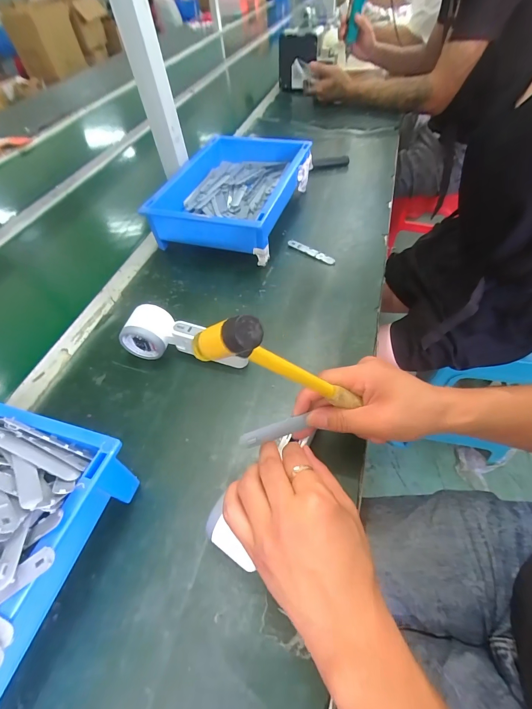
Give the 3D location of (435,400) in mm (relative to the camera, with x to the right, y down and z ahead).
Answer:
(156, 42, 300)

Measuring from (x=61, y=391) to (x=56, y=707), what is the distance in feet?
0.99

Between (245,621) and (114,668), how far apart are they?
10.9 cm

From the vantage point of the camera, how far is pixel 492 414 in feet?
0.99

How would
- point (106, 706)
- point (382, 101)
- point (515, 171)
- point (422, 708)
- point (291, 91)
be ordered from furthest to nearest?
point (291, 91), point (382, 101), point (515, 171), point (106, 706), point (422, 708)

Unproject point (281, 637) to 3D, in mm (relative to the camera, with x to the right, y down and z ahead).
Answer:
(12, 230, 266)

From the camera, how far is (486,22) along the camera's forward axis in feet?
2.77

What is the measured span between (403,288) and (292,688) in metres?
0.78

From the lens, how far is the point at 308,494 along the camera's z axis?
0.23 m

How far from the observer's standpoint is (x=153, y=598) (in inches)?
11.37

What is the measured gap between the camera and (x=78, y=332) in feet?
1.60

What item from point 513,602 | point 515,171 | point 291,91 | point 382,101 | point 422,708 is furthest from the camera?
point 291,91

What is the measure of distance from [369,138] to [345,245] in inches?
21.07

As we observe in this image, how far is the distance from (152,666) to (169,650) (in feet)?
0.05

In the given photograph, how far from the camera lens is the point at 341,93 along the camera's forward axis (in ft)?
3.62

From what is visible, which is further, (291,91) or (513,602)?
(291,91)

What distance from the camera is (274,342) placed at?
44.4cm

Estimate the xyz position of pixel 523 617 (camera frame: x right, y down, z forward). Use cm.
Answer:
(26.7, 27.3, 33.9)

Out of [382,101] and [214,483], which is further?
[382,101]

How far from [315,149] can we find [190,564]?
1050 millimetres

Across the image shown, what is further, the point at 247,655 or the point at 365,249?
the point at 365,249

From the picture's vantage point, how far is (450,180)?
1.13 meters

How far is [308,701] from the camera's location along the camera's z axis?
0.800 ft
